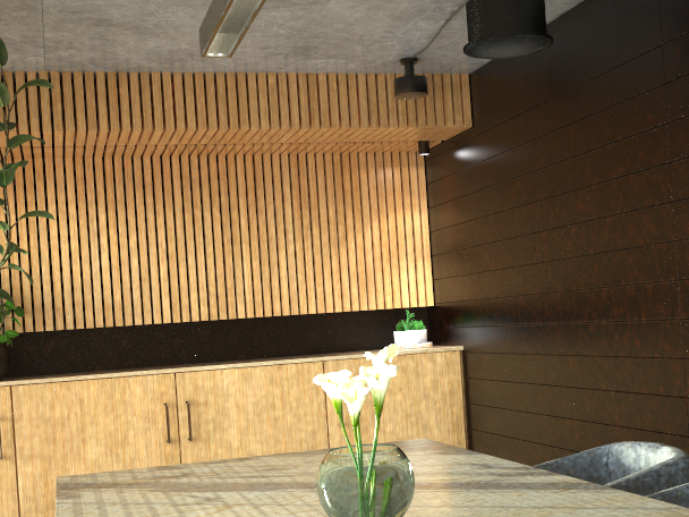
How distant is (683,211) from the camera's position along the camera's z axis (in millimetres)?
5535

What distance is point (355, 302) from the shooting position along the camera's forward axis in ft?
29.7

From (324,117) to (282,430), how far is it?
2.53 meters

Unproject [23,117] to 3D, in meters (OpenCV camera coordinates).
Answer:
(-2.30, -1.00, 7.29)

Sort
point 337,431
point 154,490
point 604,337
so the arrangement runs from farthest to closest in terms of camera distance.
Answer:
point 337,431 > point 604,337 > point 154,490

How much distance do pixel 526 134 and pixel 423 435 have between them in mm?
2743

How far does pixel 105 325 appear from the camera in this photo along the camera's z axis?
8436 millimetres

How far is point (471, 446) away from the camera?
8.54 m

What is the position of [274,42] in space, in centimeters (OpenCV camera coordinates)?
(-48, -148, 701)

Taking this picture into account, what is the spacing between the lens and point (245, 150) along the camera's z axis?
8630mm

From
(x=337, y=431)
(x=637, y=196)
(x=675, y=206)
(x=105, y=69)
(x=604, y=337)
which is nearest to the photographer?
(x=675, y=206)

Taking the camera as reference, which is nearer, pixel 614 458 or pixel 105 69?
pixel 614 458

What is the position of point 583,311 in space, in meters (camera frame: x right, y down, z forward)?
(1.58, 0.35, 6.63)

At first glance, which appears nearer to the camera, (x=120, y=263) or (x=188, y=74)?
(x=188, y=74)

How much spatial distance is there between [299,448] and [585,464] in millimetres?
4065

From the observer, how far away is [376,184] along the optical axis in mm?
9221

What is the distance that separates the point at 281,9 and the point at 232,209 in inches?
110

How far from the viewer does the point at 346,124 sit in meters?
7.95

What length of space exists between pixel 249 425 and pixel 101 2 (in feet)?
11.8

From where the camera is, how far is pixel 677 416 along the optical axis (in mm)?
5651

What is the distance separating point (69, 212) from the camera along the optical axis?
332 inches

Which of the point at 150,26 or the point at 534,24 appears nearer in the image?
the point at 534,24

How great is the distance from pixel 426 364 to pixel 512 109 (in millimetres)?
2314
